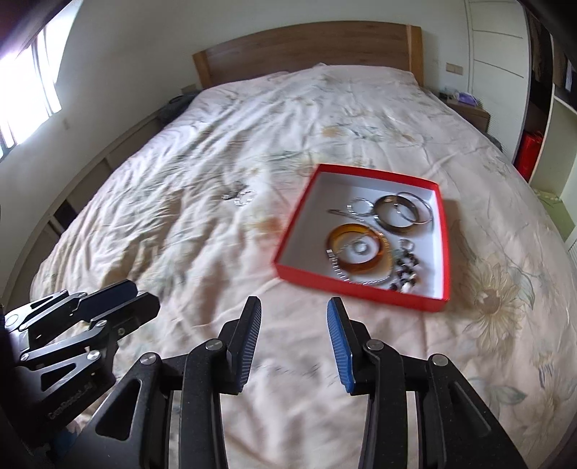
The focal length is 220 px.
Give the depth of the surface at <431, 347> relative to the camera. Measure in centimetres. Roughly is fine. The depth is 19 cm.
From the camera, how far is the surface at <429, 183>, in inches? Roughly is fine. About 12 in.
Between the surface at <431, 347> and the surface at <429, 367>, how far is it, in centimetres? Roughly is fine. 18 cm or so.
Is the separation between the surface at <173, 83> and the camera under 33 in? No
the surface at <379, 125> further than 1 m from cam No
